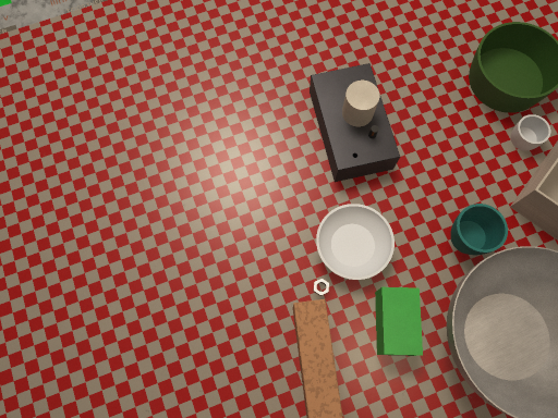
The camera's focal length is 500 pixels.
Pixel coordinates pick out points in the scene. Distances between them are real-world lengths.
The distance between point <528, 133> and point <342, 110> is 23cm.
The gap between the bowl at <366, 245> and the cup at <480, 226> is 6cm.
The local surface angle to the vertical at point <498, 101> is 7°.
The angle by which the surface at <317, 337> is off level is 0°.
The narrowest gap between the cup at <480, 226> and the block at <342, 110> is 9cm.
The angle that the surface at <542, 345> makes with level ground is 0°.
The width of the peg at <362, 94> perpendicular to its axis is 4cm.
